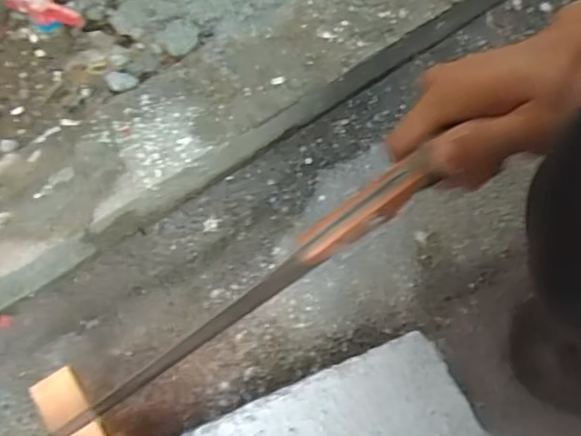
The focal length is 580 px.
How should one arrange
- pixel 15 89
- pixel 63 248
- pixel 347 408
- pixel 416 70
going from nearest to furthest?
pixel 347 408 < pixel 63 248 < pixel 15 89 < pixel 416 70

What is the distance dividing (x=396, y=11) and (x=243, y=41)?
0.149 meters

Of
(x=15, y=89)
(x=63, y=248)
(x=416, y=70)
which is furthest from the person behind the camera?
(x=416, y=70)

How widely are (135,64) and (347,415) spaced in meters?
0.339

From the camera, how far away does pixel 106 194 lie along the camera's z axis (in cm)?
45.7

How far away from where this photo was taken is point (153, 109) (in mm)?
492

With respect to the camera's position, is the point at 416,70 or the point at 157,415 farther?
the point at 416,70

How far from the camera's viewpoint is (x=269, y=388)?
473 millimetres

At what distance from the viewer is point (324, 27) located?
1.746 ft

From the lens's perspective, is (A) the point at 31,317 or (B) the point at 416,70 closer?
(A) the point at 31,317

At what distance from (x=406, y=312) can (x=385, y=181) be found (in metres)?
0.214

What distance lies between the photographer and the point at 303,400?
1.237ft

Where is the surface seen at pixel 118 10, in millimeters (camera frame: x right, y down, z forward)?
(-157, -190, 526)

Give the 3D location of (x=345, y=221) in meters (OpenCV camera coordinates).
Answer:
(0.030, 0.002, 0.315)

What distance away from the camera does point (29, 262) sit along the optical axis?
1.432 ft

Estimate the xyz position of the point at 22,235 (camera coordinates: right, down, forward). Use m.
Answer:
(-0.205, 0.013, 0.443)

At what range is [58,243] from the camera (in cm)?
44.3

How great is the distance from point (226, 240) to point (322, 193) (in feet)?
0.320

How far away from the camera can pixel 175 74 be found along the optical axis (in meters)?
0.506

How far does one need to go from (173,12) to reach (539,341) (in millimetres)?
423

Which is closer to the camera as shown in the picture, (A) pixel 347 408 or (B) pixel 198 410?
(A) pixel 347 408

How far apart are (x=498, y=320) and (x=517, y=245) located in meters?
0.073

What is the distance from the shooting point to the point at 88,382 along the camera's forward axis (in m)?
0.463
